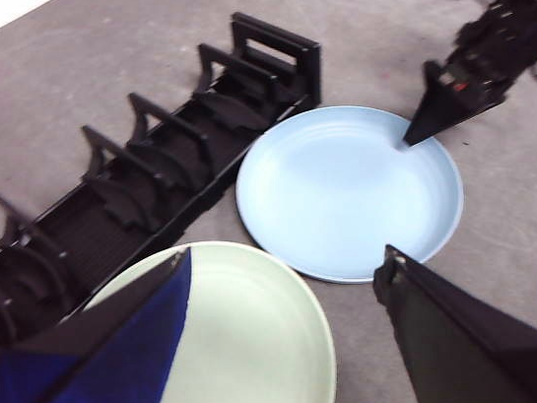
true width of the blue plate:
20 cm
